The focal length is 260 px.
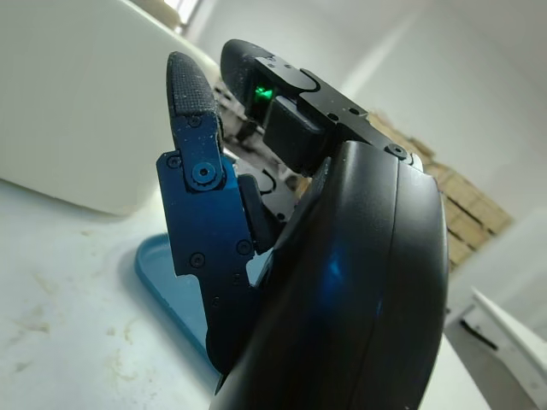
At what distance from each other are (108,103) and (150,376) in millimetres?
185

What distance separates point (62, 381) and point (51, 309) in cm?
4.3

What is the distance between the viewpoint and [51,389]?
0.12 meters

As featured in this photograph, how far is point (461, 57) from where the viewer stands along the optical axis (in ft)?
9.20

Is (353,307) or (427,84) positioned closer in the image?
(353,307)

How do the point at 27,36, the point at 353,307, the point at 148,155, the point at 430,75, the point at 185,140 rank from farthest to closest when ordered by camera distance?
the point at 430,75 → the point at 148,155 → the point at 27,36 → the point at 185,140 → the point at 353,307

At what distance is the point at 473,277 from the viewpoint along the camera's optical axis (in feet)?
10.16

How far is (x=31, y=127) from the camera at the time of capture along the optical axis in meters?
0.18

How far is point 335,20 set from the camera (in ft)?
10.04

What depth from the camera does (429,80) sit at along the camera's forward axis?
9.548ft

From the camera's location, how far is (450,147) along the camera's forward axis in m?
2.99

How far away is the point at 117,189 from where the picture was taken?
22.3cm

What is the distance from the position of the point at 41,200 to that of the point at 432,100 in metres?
3.64

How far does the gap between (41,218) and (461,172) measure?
378.9 centimetres

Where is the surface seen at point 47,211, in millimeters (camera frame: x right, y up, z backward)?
(-173, -9, -202)

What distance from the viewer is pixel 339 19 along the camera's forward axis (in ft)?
10.00

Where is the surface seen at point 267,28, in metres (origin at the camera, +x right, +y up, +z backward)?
(0.033, 2.157, -3.210)

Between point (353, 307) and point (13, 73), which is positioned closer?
point (353, 307)

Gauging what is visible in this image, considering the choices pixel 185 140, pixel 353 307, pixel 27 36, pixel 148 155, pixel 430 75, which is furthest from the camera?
pixel 430 75

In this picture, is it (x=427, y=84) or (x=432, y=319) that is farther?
(x=427, y=84)

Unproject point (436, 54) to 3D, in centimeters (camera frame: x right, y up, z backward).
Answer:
(193.1, 164.5, -285.0)

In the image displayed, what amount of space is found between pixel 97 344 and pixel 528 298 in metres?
4.45

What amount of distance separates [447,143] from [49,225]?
12.114 feet
